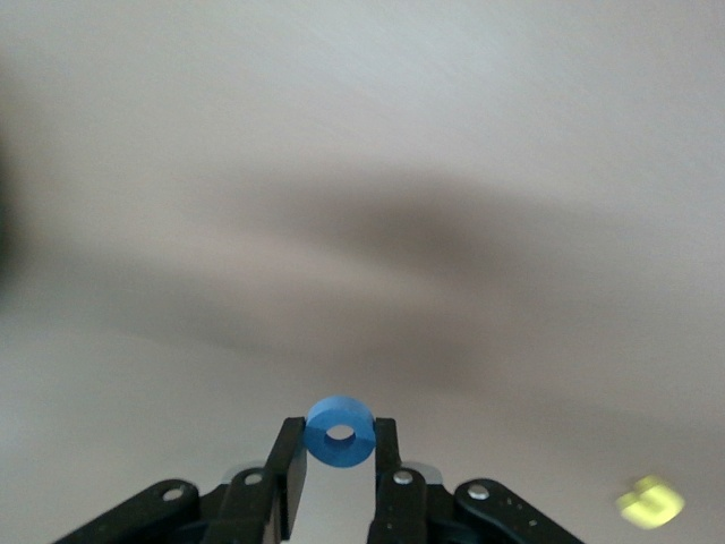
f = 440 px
estimated depth of pixel (272, 350) (millimeters)	240
pixel (520, 188) z-depth (millimeters)	200
camera range to pixel (649, 484) (millimeters)	244
pixel (532, 348) depth (from camera) (millimeters)	225
pixel (586, 524) depth estimate (millimeters)	260
